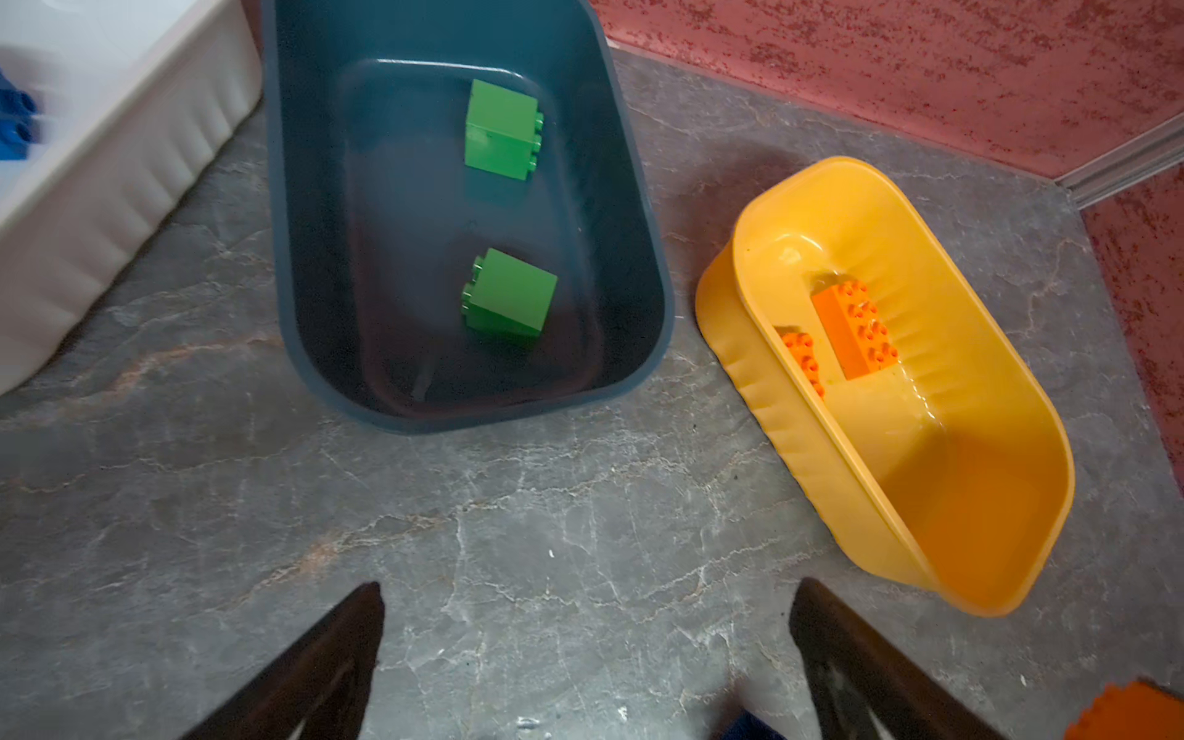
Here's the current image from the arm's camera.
1. Suppose the gripper picks items starting from the bottom of the frame and working up. Which of the orange brick @ (857, 332) or the small green plastic brick @ (503, 121) does it pick second?
The small green plastic brick
2. If someone behind the camera can't find the orange brick @ (857, 332), should I say check to the right or left of the small green plastic brick @ (503, 121)?
Right
3. Suppose the small green plastic brick @ (503, 121) leans over sideways onto the orange brick @ (857, 332). Which side of the small green plastic brick @ (503, 121) should be propped, right or left, camera's view?
Right
4. Which direction of camera yaw, left or right, would take the yellow tub @ (931, 458) farther from the middle of the image?
Left
5. Of right or left, which half of the picture contains the yellow tub @ (931, 458)?
Right
